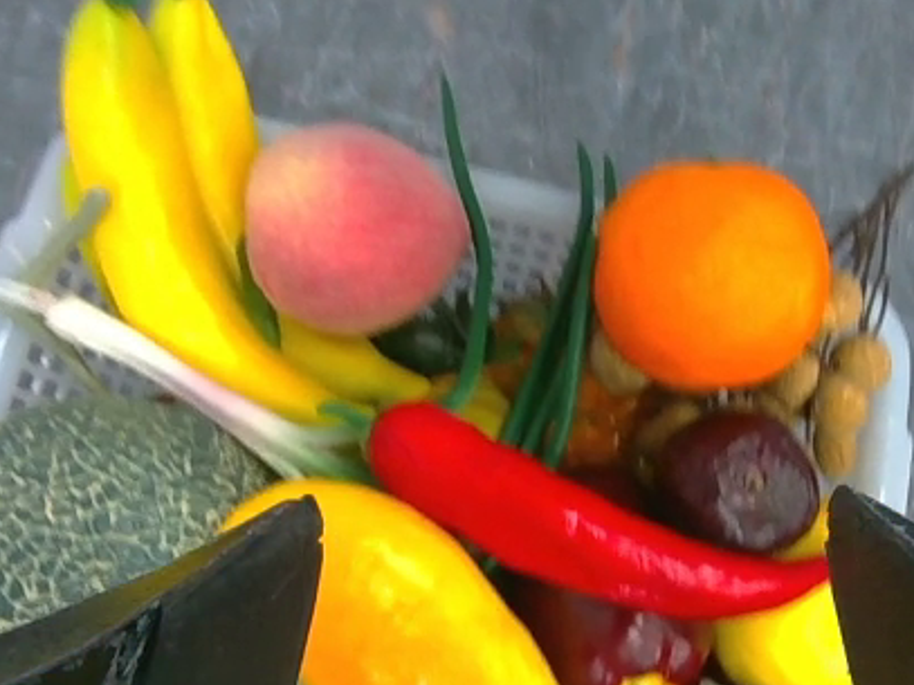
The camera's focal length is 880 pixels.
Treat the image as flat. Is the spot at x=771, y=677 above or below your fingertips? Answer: below
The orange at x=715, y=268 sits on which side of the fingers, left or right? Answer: right
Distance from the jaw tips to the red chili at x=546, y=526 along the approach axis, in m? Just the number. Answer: 0.054
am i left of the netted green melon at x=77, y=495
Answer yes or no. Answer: no
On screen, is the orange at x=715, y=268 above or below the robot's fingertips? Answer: above
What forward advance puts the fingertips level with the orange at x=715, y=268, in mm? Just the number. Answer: 112
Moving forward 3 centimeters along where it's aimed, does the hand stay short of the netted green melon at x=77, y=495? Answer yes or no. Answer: yes
